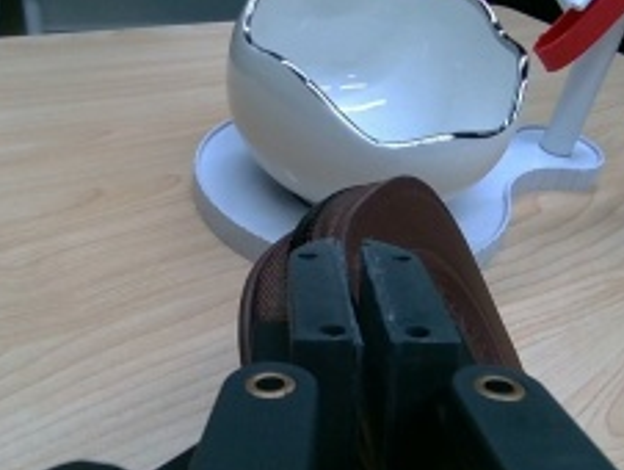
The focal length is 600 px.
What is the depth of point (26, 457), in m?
0.19
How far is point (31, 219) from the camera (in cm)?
28.3
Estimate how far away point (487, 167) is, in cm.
26.1
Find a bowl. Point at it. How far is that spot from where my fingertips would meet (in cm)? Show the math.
Where the fingertips would meet: at (341, 297), depth: about 11.4 cm
Bowl: at (376, 76), depth: about 32.6 cm
Ahead = object depth - fingertip depth = 32.6 - 11.4 = 21.2 cm
Right of the fingertips: about 3.7 cm
Down from the fingertips: about -10.6 cm
Total distance = sqrt(ahead^2 + right^2 + down^2) = sqrt(21.2^2 + 3.7^2 + (-10.6)^2) = 24.0 cm
